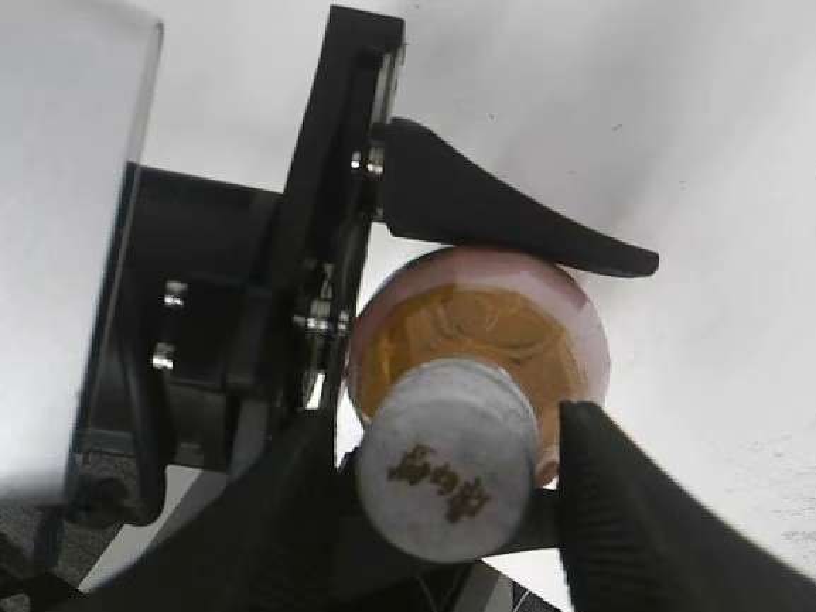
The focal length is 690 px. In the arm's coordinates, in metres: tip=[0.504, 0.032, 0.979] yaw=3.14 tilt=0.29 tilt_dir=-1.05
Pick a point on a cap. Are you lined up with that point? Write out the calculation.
Cap: at (446, 482)
Going straight down, the gripper lands at: (449, 458)
Offset right in the image ≈ 0.002 m
Offset up in the image ≈ 0.002 m
Image right, in the arm's axes = (cos(yaw), sin(yaw)) = (cos(3.14), sin(3.14)) = (-1.000, 0.002)
Image up, in the arm's axes = (-sin(yaw), cos(yaw)) = (-0.002, -1.000)
Move = offset right * image right + offset up * image up = 0.002 * (-1.000, 0.002) + 0.002 * (-0.002, -1.000) = (-0.002, -0.002) m
New position = tip + move = (0.504, 0.032) + (-0.002, -0.002) = (0.502, 0.030) m
Length of the move = sqrt((-0.002)^2 + (-0.002)^2) = 0.003 m
Lined up (within 0.02 m)? 0.003 < 0.02, so yes
